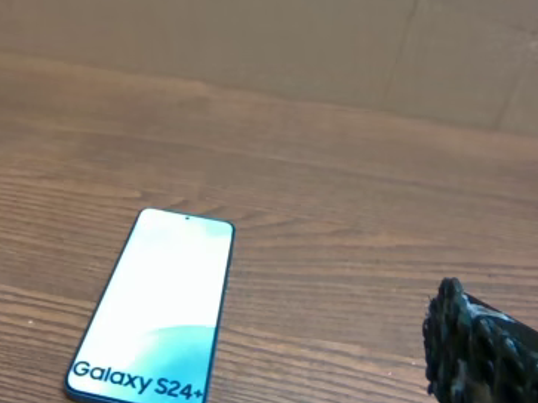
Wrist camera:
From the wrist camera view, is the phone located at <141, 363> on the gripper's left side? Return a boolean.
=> true
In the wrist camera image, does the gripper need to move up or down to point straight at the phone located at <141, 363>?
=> down
